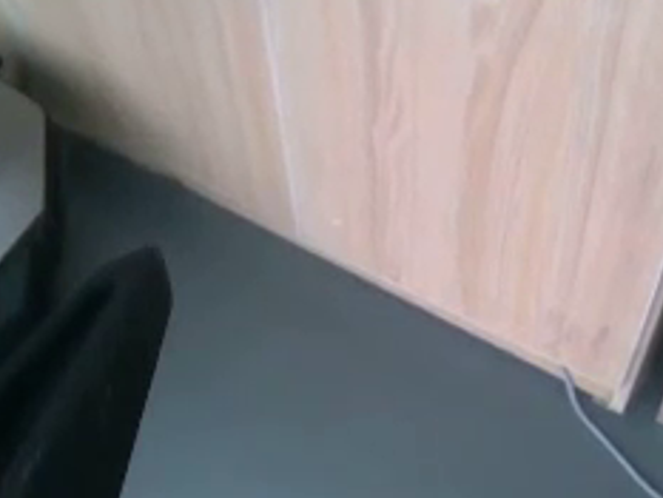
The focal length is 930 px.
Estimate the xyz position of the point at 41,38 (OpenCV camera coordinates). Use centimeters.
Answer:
(-35.0, -25.5, 122.9)

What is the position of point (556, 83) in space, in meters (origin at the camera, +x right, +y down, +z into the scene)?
(0.192, -0.139, 0.799)

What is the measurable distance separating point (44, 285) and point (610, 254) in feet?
2.23

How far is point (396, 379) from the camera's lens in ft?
3.99

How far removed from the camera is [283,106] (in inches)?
41.06

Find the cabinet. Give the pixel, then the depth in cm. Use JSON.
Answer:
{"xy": [496, 38], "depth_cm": 80.4}

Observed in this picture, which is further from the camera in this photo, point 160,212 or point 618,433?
point 160,212

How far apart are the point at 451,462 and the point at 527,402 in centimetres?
13.0

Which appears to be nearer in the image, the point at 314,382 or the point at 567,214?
the point at 567,214

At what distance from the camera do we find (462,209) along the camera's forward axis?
3.254 ft

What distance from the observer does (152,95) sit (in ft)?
3.86

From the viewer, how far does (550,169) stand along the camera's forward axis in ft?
2.88

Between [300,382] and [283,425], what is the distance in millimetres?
64

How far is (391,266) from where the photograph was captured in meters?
1.14

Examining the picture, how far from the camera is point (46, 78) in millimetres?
1292

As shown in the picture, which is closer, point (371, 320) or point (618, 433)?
point (618, 433)

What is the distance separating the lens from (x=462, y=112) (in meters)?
0.89

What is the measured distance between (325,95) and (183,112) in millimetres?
244
